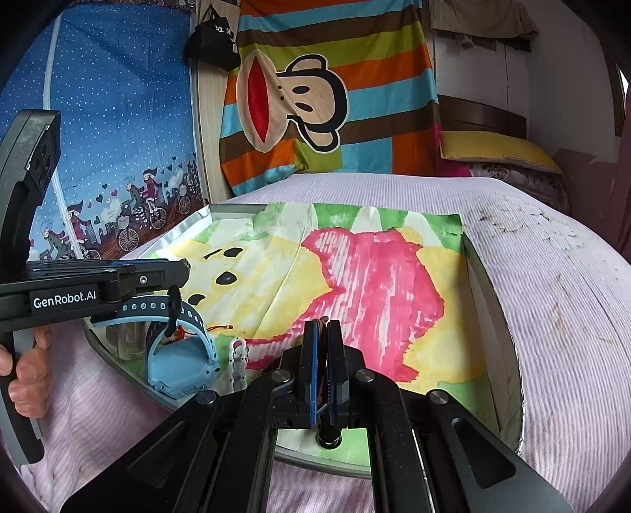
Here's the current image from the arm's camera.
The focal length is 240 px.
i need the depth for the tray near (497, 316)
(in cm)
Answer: 14.8
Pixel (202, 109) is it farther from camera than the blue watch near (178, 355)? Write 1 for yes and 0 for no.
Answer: 1
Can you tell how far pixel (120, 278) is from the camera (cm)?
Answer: 9.2
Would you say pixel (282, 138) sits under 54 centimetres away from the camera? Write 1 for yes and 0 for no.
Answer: 0
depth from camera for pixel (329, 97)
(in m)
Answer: 1.186
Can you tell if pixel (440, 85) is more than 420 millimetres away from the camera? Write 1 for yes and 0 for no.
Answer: 1
